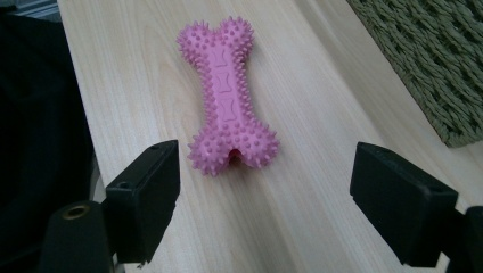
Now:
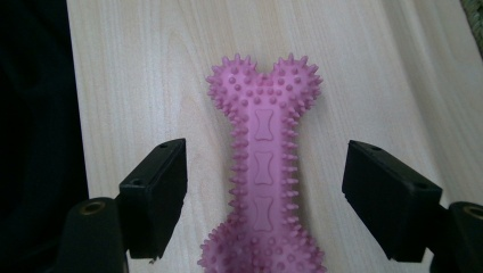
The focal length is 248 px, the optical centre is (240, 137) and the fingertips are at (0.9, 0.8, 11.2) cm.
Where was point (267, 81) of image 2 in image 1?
[217, 32]
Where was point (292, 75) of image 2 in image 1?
[232, 26]
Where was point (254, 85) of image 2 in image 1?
[209, 35]
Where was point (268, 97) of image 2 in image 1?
[219, 41]
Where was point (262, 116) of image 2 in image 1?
[217, 52]
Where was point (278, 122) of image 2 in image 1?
[229, 54]
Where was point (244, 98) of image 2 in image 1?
[203, 44]
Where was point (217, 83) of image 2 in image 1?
[183, 39]
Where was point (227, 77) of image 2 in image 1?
[190, 33]
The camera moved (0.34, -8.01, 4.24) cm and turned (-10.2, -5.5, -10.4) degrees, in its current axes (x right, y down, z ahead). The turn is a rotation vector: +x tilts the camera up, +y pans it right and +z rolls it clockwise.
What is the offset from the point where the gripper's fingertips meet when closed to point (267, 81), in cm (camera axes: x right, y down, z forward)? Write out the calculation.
In image 1: (217, 32)
Lens distortion: small
Without the rotation = (217, 32) rotated by (10.2, 5.5, 10.4) degrees = (265, -25)
Shift in y = -25 - 81 = -106 px
Pixels from centre = -25 - 137 = -162 px
Depth = (focal length * move down - pixels from centre * move ahead) / shift = (248 * (-8.01) - (-162) * 4.24) / (-106) = (-1986.48 - (-686.88)) / (-106) = -1299.6 / (-106) = 12.3 cm
Right of the camera = (x - centre x) * depth / focal length = (267 - 240) * 12.3 / 248 = 1.3 cm
Down from the camera = (y - centre y) * depth / focal length = (81 - 137) * 12.3 / 248 = -2.8 cm
Offset = (right, down, depth) - fingertips = (1.3, -2.8, 12.3) - (0.9, 0.8, 11.2) = (0.4, -3.6, 1.1) cm
Between the fingers? no
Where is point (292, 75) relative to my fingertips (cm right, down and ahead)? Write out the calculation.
In image 1: (232, 26)
Lens distortion: small
Without the rotation = (232, 26) rotated by (10.2, 5.5, 10.4) degrees = (283, -30)
Shift in y = -30 - 75 = -105 px
Pixels from centre = -30 - 137 = -167 px
Depth = (focal length * move down - pixels from centre * move ahead) / shift = (248 * (-8.01) - (-167) * 4.24) / (-105) = (-1986.48 - (-708.08)) / (-105) = -1278.4 / (-105) = 12.2 cm
Right of the camera = (x - centre x) * depth / focal length = (292 - 240) * 12.2 / 248 = 2.6 cm
Down from the camera = (y - centre y) * depth / focal length = (75 - 137) * 12.2 / 248 = -3.0 cm
Offset = (right, down, depth) - fingertips = (2.6, -3.0, 12.2) - (0.9, 0.8, 11.2) = (1.7, -3.8, 1.0) cm
Between the fingers? no
